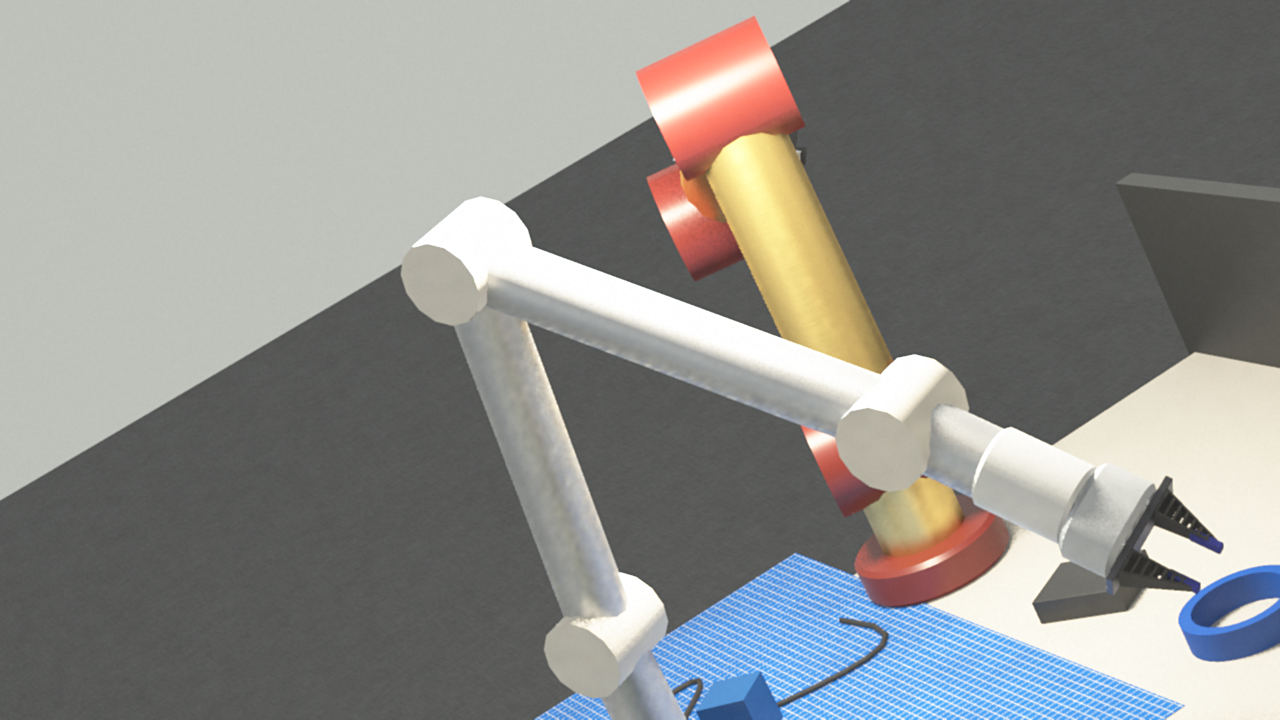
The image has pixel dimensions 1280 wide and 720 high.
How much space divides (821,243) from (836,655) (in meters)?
0.344

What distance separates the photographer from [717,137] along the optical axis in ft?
9.008

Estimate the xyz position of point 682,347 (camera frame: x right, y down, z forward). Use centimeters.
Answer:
(3.0, -0.9, 238.7)

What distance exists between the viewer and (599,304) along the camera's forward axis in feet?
7.913

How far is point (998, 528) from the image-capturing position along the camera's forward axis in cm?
284.0

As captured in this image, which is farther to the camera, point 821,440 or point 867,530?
point 867,530

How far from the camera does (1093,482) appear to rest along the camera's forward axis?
2285mm

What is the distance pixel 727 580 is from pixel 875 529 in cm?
192.6

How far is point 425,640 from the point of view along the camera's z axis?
508.6cm

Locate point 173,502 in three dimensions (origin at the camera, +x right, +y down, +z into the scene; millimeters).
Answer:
(-881, 269, 6356)

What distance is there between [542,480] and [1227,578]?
52.6 cm

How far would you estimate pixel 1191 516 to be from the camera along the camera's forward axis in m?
2.281

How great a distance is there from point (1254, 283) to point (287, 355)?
425.2 centimetres

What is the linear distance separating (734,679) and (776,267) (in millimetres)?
340

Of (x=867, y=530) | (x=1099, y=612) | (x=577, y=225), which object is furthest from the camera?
(x=577, y=225)

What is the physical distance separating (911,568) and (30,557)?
3.900 meters

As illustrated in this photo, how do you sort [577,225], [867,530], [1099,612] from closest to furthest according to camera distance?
[1099,612] → [867,530] → [577,225]

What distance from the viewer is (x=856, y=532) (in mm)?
4715

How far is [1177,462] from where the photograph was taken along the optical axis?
285.8cm

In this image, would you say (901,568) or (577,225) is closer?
(901,568)

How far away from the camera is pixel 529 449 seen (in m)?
2.510

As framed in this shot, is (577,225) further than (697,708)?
Yes

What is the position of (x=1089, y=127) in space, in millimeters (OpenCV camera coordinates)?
(794, -411, 5941)
